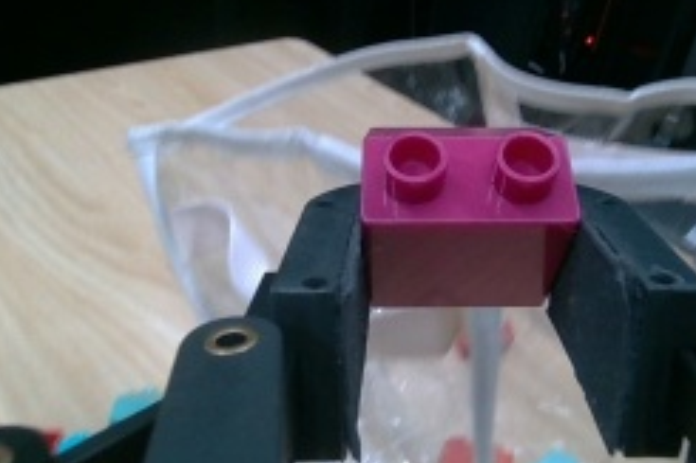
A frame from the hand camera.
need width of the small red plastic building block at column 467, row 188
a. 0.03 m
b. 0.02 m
a
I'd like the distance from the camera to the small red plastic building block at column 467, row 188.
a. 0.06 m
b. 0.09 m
b
